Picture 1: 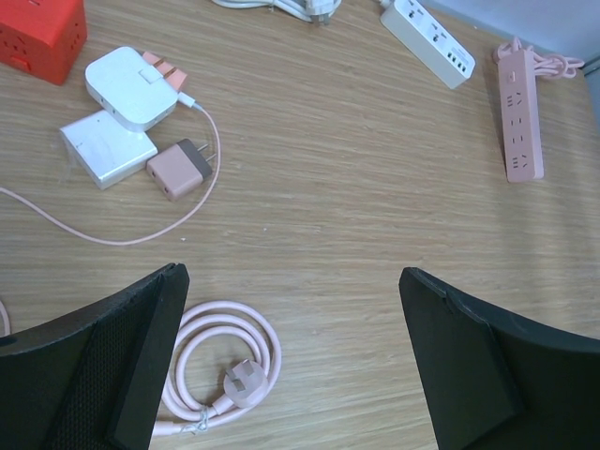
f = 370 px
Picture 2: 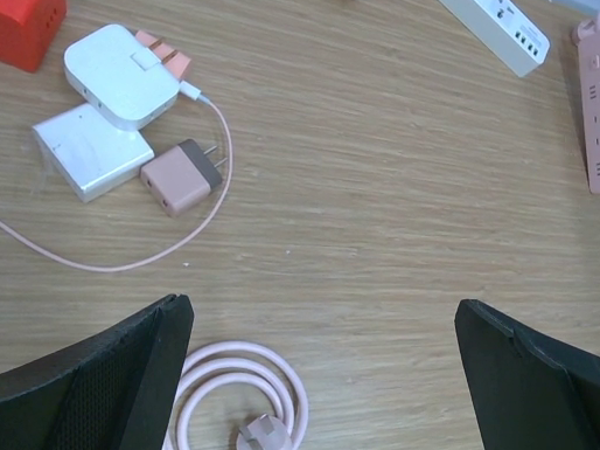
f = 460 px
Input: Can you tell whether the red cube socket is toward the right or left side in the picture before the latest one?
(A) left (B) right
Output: A
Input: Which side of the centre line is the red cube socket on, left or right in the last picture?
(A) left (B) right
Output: A
